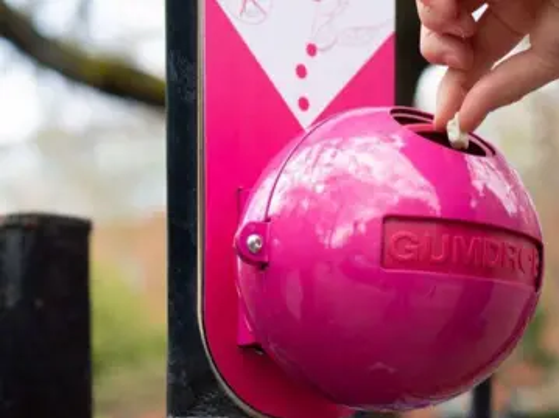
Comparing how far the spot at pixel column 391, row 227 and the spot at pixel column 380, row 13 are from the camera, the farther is the spot at pixel column 380, row 13.
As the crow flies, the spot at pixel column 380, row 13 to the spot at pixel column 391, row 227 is 20 cm.
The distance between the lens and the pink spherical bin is 78 cm.
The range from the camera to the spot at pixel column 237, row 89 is 87 cm.
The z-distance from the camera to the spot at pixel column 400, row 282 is 78 cm.
